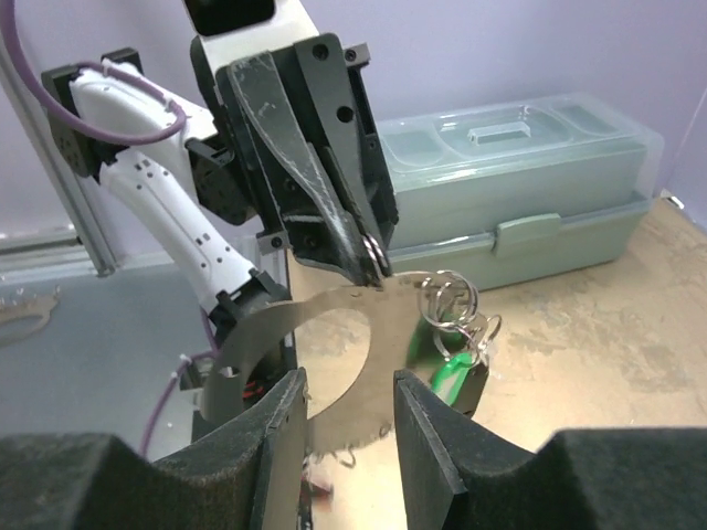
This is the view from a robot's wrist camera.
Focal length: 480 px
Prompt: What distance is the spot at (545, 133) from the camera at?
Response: roughly 65.1 cm

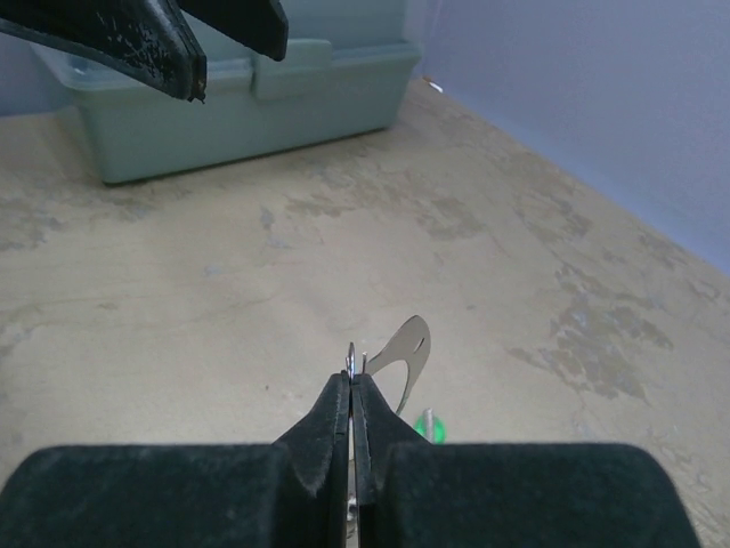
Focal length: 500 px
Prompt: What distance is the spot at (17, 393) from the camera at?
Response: roughly 31.4 cm

